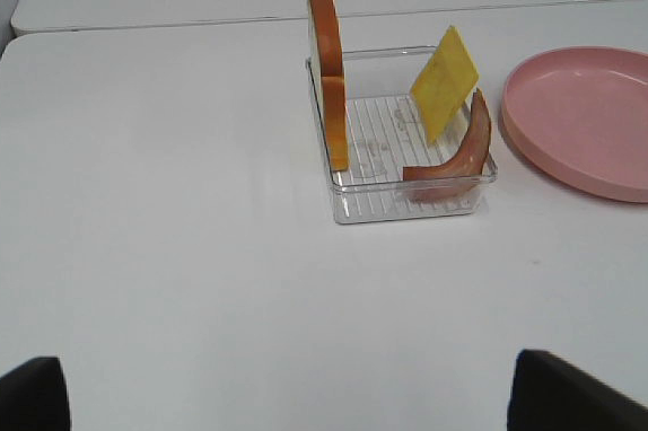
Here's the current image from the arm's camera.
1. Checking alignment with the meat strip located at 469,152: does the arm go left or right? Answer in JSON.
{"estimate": "right"}
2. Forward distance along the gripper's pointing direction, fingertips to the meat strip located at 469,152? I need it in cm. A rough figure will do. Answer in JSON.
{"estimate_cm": 36}
